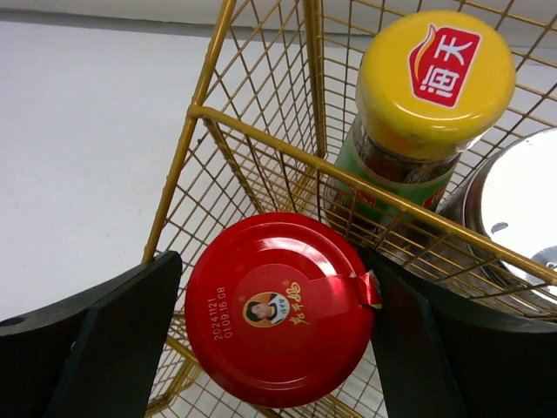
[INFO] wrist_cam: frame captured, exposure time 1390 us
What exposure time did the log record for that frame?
The log recorded an exposure time of 1390 us.
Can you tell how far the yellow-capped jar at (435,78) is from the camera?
approximately 0.071m
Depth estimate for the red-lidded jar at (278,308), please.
approximately 0.115m
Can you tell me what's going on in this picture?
Two dark gripper fingers are around a red-lidded jar beside a gold wire basket, with a yellow-capped jar and a pale-lidded container nearby.
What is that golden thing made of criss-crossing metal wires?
A wire mesh basket or rack
